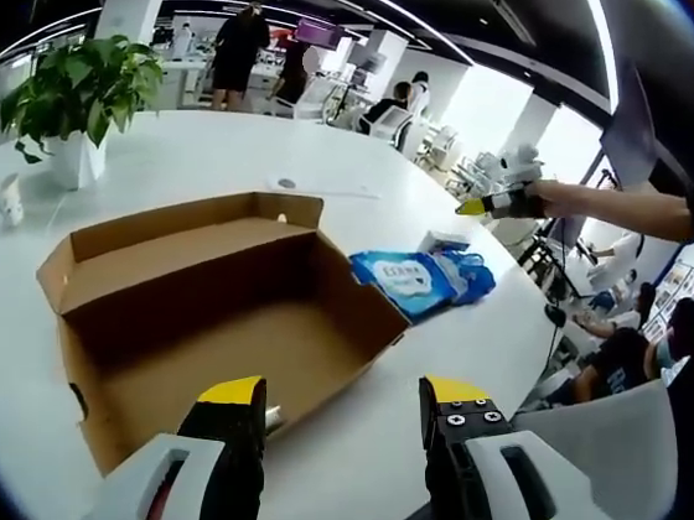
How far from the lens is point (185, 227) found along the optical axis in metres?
0.312

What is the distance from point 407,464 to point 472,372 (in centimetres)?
19.1

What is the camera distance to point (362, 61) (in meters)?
3.039

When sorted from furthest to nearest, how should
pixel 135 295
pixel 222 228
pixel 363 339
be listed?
pixel 222 228 > pixel 363 339 > pixel 135 295

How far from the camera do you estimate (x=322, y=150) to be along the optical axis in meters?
0.790

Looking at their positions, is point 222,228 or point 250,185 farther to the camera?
point 250,185

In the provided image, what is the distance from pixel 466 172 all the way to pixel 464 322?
4.308m

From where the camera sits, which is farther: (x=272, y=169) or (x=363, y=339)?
(x=272, y=169)

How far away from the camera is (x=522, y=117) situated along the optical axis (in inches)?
140.67

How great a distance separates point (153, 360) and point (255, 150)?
0.587m

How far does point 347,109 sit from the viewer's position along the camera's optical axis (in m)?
3.007

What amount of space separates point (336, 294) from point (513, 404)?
35.1 cm

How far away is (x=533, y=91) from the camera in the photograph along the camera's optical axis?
10.571 feet

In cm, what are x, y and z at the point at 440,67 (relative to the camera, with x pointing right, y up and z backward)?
(210.6, 435.1, -443.1)

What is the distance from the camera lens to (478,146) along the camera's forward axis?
4.308 m

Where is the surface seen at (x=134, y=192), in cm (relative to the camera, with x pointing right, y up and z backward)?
(-38.8, 12.6, -34.9)

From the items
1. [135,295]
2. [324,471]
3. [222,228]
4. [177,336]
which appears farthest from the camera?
[222,228]

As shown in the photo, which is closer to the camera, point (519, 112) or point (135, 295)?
point (135, 295)

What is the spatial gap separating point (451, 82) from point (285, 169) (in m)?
5.754

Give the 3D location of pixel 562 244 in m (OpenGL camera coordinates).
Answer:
(0.818, 0.064, -0.745)

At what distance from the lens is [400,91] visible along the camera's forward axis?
274.2cm

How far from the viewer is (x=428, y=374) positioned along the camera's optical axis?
1.045 feet

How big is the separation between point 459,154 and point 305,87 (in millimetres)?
3243
